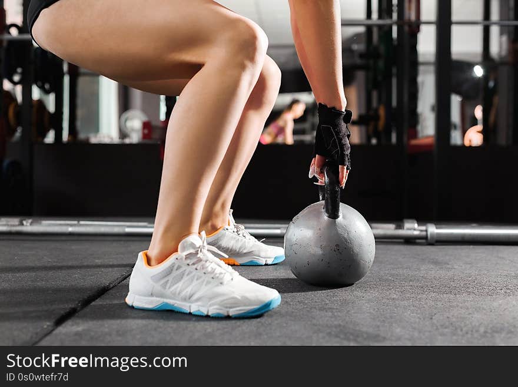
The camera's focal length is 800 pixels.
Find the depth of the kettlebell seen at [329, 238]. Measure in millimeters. About 1581 millimeters
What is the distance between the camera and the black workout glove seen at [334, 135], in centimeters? About 146.8 centimeters
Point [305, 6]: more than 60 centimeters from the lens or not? Yes
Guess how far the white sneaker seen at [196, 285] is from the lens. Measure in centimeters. About 140.1 centimeters
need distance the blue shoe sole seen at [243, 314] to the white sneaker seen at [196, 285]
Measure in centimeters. About 9.8 centimeters
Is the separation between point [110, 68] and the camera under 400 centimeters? Yes
